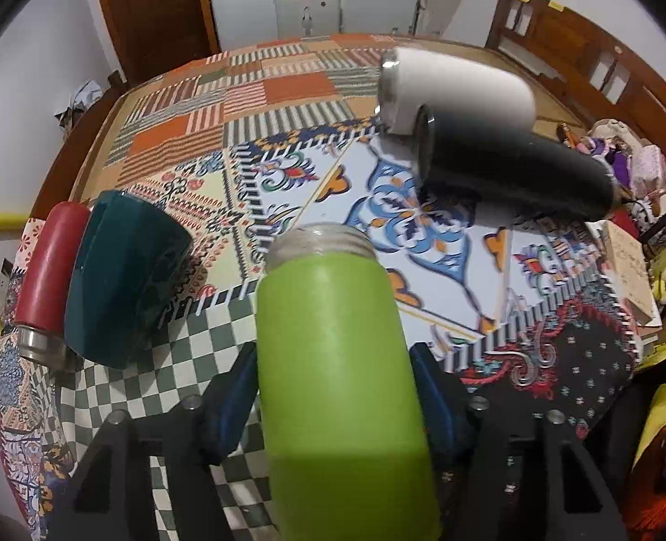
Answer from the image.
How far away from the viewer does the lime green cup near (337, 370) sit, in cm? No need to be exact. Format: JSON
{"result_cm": 8}
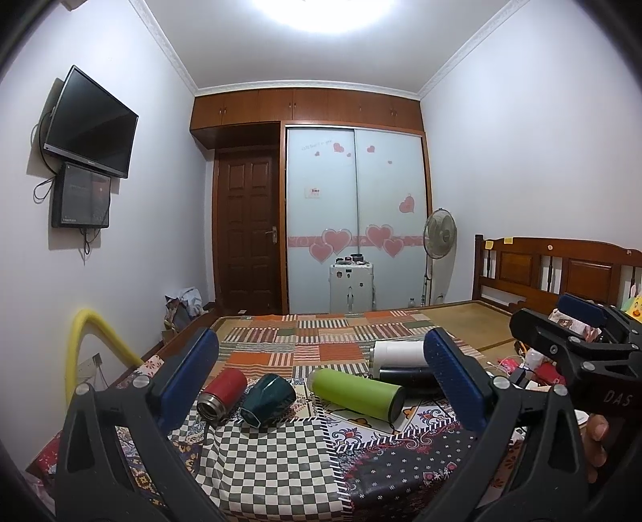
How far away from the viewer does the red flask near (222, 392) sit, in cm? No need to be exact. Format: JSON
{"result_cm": 35}
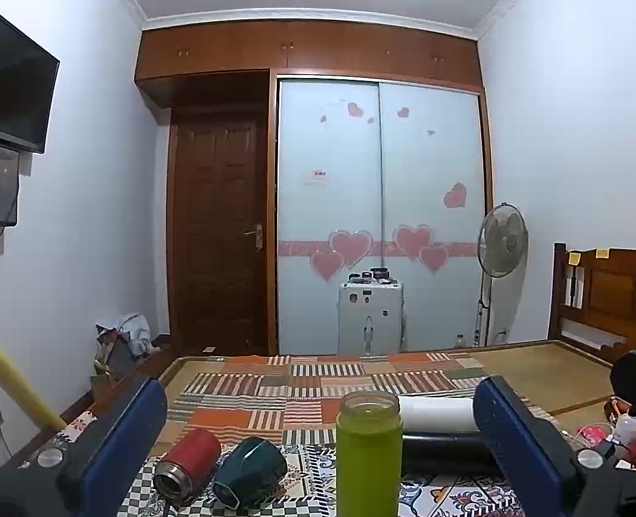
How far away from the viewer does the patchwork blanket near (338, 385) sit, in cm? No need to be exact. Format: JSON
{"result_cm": 127}
